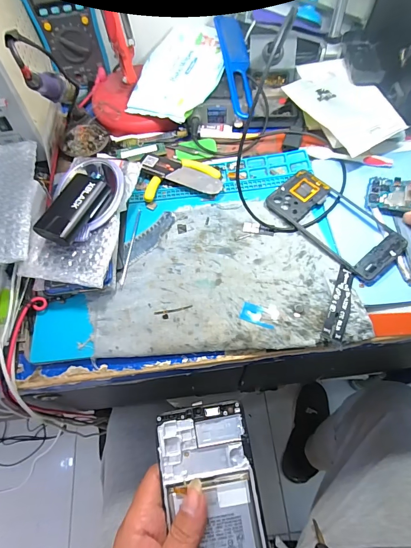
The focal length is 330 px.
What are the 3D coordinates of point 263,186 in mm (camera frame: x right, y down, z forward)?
(75, -114, 434)

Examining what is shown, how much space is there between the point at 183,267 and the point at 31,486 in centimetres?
102.8

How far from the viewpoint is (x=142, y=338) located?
351mm

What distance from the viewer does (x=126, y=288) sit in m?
0.378

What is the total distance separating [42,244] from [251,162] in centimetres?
28.4

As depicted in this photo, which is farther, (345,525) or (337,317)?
(345,525)

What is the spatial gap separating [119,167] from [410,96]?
0.392 m

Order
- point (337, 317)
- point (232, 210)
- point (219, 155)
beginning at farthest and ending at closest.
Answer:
point (219, 155) > point (232, 210) > point (337, 317)

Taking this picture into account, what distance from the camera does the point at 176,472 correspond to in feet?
0.824

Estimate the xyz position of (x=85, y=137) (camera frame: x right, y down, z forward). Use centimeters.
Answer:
(-17.6, -19.9, 48.6)

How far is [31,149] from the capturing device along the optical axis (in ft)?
1.372

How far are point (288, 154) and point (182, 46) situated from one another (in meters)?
0.242

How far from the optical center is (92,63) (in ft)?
1.706

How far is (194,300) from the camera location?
1.211 ft

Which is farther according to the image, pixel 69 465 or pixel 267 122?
pixel 69 465

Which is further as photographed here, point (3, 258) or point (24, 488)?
point (24, 488)

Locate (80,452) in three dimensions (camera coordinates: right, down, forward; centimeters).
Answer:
(-39.4, 56.4, 104.9)

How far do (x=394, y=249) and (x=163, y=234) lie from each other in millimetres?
266

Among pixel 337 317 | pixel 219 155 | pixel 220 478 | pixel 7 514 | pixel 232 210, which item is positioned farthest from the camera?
pixel 7 514

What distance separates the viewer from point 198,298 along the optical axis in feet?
1.211

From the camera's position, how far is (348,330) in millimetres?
341

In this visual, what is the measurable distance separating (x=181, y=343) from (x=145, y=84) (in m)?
0.379

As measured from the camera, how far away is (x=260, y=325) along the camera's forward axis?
35.2cm
